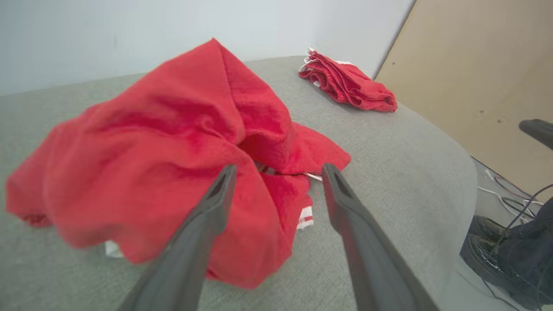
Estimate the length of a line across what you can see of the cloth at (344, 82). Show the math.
Physical size ≈ 18.4 cm
Edge pixels: (306, 57), (386, 111)
Apparent size = √((386 - 306)² + (111 - 57)²) = 97 px
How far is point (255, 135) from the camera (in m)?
0.161
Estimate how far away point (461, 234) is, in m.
0.259
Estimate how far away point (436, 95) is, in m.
1.070
